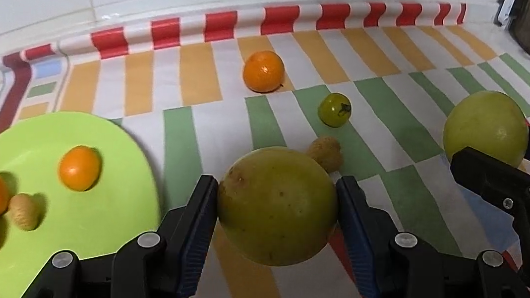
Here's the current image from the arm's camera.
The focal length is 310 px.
Which way should I slide the crop box to centre the lime-green plate located at (91, 223), right or left?
left

If pixel size alone were used to judge real size, would that method underestimate or overestimate the small green tomato located at (336, 106) relative to the big yellow-green fruit located at (275, 198)?
underestimate

To centre the lime-green plate located at (91, 223) in the photo, should the lime-green plate located at (91, 223) be slid right or left, as seen from the camera?
right

If a portrait-mode effect kept the foreground crisp and blurred the background, which of the big yellow-green fruit located at (275, 198) or the small green tomato located at (336, 106) would end up blurrier?
the small green tomato

